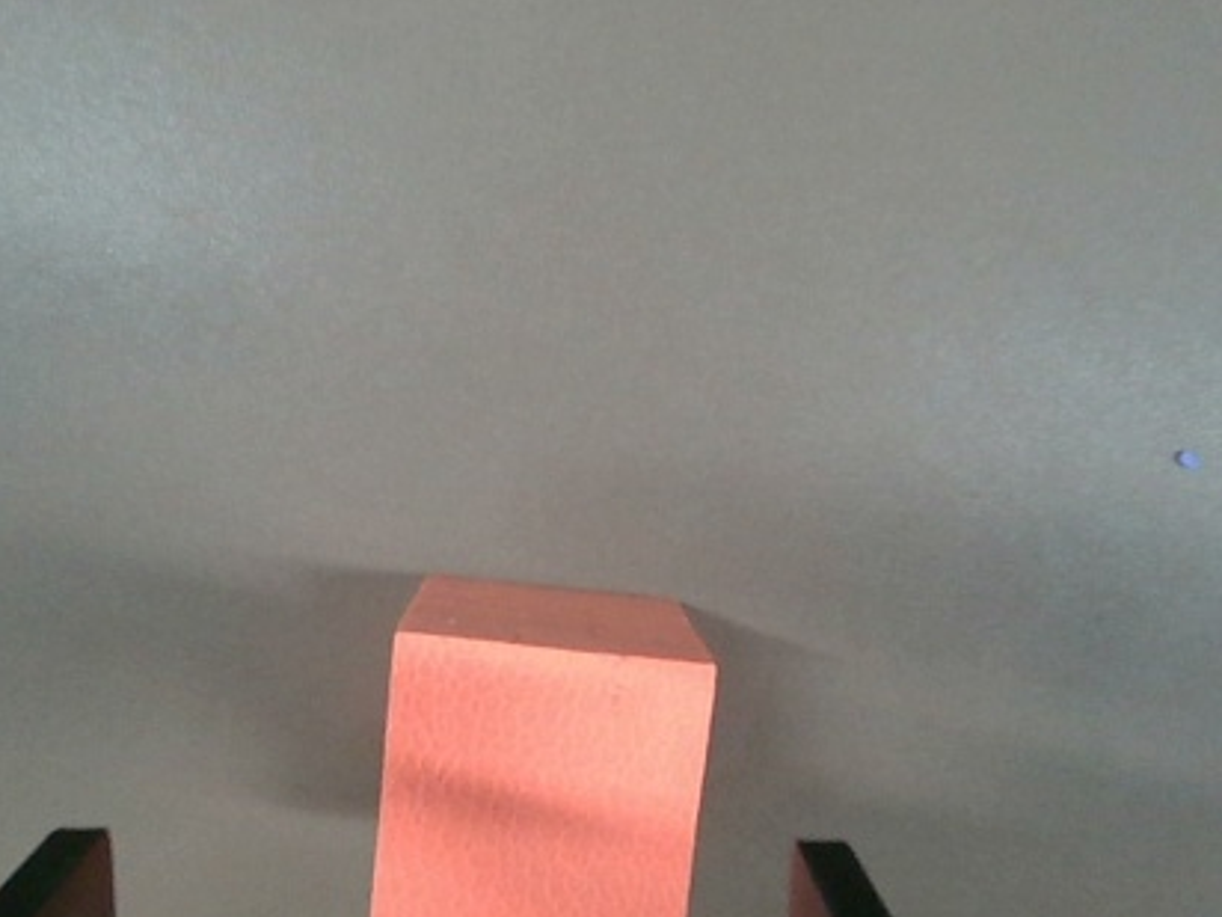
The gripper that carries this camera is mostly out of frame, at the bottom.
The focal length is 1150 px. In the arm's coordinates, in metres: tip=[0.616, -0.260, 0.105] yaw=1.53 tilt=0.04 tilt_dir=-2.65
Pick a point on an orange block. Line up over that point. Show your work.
Orange block: at (553, 710)
Where the gripper would land: (475, 784)
Offset right in the image ≈ 0.014 m
Offset up in the image ≈ 0.014 m
Image right, in the arm's axes = (cos(yaw), sin(yaw)) = (cos(1.53), sin(1.53)) = (0.041, 0.999)
Image up, in the arm's axes = (-sin(yaw), cos(yaw)) = (-0.999, 0.041)
Move = offset right × image right + offset up × image up = 0.014 × (0.041, 0.999) + 0.014 × (-0.999, 0.041) = (-0.013, 0.015) m
New position = tip + move = (0.616, -0.260) + (-0.013, 0.015) = (0.603, -0.245) m
Distance to move = √((-0.013)² + 0.015²) = 0.01985 m
Already lined up (within 0.02 m)? 0.01985 < 0.02, so yes
